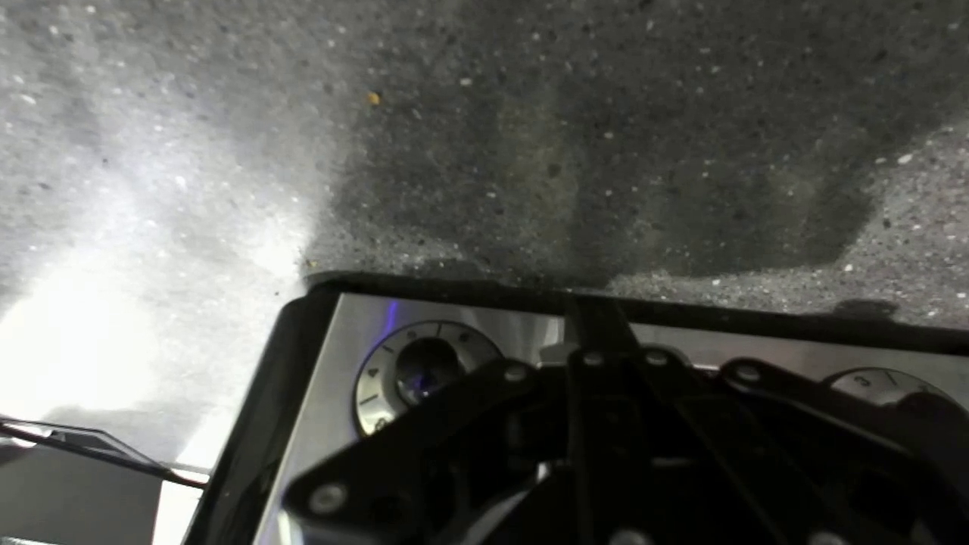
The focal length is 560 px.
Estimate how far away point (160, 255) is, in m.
0.224
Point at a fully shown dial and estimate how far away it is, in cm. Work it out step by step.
Pixel: (428, 368)
Edges: (354, 400), (473, 328)
Size in pixels = √((473 - 354)² + (400 - 328)²) = 139 px
Real size ≈ 4.4 cm
Distance = focal length × real size / size in pixels = 560 × 4.4 / 139 = 17.7 cm
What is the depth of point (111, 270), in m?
0.239
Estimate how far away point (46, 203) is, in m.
0.205
